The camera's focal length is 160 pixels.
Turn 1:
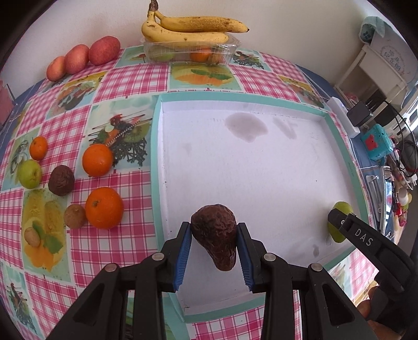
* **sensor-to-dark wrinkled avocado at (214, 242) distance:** 104 mm
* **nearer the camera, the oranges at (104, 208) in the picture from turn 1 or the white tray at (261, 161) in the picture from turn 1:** The oranges
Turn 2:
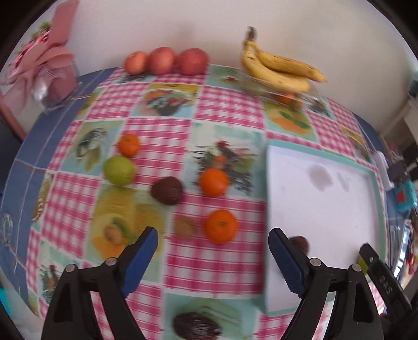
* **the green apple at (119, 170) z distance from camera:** 176 mm
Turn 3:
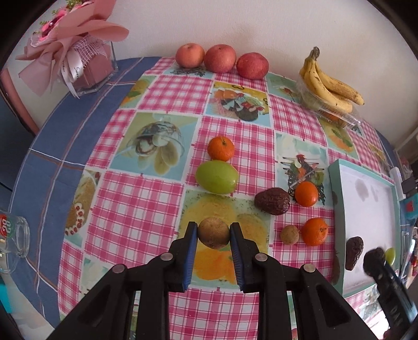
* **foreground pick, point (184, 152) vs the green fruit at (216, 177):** The green fruit at (216, 177)
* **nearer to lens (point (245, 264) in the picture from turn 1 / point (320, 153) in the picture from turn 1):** Point (245, 264) in the picture from turn 1
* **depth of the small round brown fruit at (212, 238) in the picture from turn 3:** 111 mm
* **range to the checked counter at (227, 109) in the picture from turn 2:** 266 mm
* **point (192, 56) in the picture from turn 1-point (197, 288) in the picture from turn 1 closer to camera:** Point (197, 288) in the picture from turn 1
